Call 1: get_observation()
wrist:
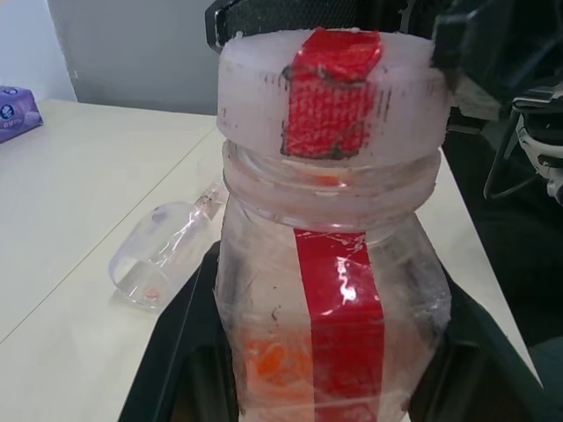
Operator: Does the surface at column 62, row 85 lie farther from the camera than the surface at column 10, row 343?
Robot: yes
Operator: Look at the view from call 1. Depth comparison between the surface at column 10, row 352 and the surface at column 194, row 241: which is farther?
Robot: the surface at column 194, row 241
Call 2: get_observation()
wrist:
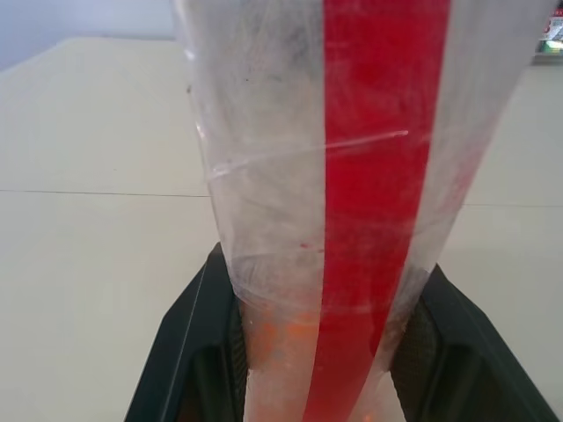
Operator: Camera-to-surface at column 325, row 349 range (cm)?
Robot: ~6.5cm
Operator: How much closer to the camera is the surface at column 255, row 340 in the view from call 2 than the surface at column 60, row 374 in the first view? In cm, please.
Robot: 16.4cm
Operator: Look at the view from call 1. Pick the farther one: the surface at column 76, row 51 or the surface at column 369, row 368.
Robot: the surface at column 76, row 51
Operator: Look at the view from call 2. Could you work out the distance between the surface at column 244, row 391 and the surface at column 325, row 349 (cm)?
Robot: ~1.9cm
